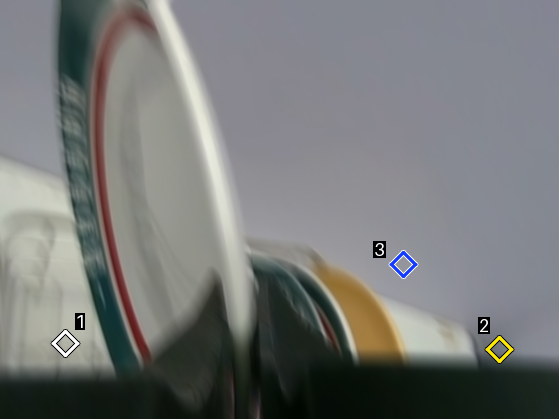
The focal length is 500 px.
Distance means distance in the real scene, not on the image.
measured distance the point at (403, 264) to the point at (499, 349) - 24.9 centimetres.
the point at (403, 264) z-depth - 63.8 centimetres.
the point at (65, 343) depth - 44.4 centimetres.
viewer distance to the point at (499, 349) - 75.6 centimetres.
